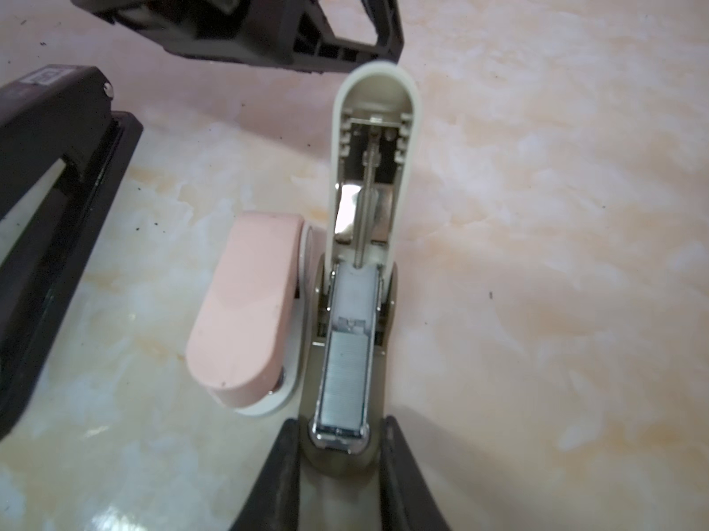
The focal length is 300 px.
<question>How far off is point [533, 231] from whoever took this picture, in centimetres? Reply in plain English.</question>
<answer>The camera's distance to point [533, 231] comes out to 14.3cm.</answer>
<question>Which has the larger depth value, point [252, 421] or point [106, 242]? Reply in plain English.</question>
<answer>For point [252, 421] versus point [106, 242], the deeper object is point [106, 242].</answer>
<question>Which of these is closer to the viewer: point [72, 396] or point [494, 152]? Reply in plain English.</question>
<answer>Of point [72, 396] and point [494, 152], the lower depth value goes to point [72, 396].</answer>
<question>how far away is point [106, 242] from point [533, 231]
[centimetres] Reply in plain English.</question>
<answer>A string stretched from point [533, 231] to point [106, 242] would measure 19.4cm.</answer>
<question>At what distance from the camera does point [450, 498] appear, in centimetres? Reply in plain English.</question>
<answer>The distance between the lens and point [450, 498] is 9.5cm.</answer>
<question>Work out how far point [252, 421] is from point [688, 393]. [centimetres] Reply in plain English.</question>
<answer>Point [688, 393] lies at a distance from point [252, 421] of about 15.6cm.</answer>
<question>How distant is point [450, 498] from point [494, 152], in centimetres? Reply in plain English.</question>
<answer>A straight line from point [494, 152] to point [450, 498] would be 15.0cm long.</answer>
